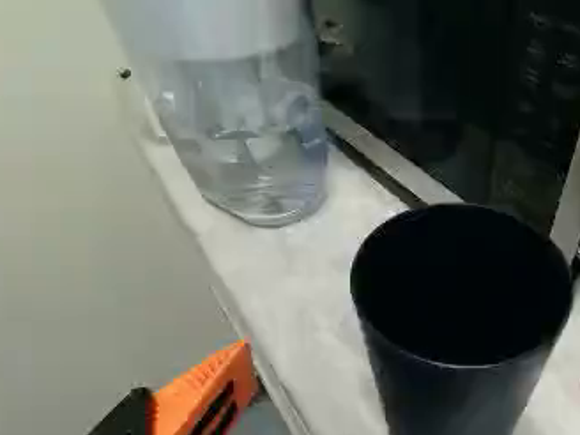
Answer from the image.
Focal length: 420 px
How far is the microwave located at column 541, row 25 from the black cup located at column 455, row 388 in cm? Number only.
19.9

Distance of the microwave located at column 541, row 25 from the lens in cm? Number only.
21.2

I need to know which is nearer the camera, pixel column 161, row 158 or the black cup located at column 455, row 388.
black cup located at column 455, row 388

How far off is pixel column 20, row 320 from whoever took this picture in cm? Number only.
86.3

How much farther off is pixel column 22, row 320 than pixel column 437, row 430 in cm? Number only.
70.0

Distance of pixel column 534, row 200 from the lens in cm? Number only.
26.2

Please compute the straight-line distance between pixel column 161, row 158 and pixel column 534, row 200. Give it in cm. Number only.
51.4

